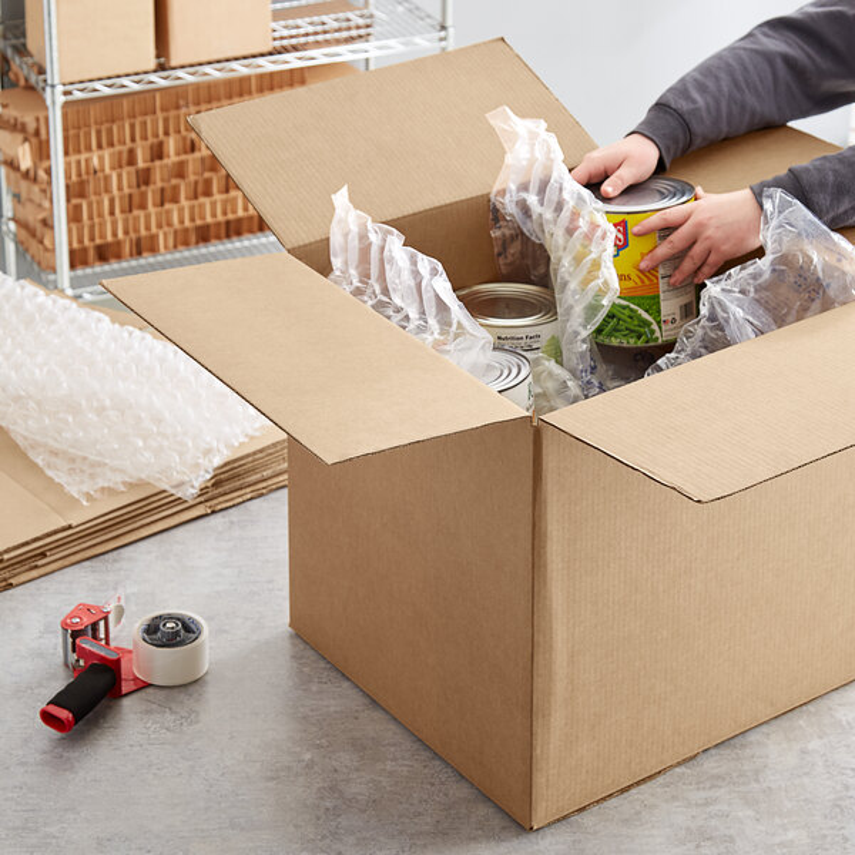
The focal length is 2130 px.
camera to the plastic air pillow chain @ [553, 244] distance pls
2.94 m.

camera to the metal can lid @ [647, 195] distance pls
2.98 m.

camera to the roll of packing tape @ [170, 649] distance pls
3.03 m.

camera to the tape gun dispenser distance pls
3.06 m.

camera to the can of green beans @ [649, 287] distance pls
2.94 m.

camera to point [694, 469] distance pls
2.36 m.

